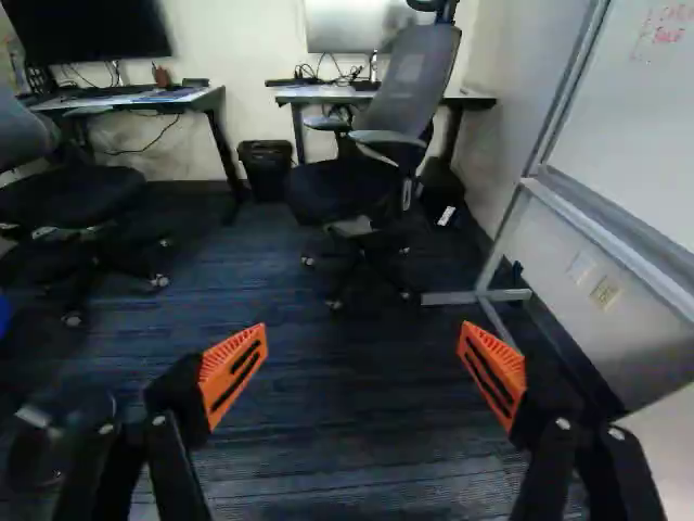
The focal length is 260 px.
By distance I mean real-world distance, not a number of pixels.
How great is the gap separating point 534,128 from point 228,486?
6.076ft

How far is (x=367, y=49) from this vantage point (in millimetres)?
1548

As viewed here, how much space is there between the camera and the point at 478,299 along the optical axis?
47.84 inches

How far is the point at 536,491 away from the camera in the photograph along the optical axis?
0.266ft

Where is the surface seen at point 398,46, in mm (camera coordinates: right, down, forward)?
(166, -888, 1017)

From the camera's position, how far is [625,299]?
834 mm

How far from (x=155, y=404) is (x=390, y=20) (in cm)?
201.3

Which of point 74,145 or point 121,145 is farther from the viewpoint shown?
point 121,145

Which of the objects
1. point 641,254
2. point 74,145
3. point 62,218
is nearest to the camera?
point 641,254

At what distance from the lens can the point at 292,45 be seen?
160.1cm

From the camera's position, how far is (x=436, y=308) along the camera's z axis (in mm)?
1277

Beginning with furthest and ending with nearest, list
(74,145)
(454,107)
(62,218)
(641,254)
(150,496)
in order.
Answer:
1. (454,107)
2. (74,145)
3. (62,218)
4. (150,496)
5. (641,254)

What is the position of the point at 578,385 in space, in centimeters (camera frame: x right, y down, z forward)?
(86.2, 44.7, 99.2)

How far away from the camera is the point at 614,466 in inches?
3.45

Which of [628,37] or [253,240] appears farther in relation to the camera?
[253,240]

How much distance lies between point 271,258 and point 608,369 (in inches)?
62.98

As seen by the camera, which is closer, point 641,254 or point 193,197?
point 641,254

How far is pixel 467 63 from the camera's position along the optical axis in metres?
1.774

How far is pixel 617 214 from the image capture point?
59.0cm

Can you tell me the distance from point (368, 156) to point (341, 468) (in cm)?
127.6

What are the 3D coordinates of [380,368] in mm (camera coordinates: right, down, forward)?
(95, 394, 1047)

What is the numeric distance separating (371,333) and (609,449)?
3.610 feet

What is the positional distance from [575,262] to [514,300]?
340 mm
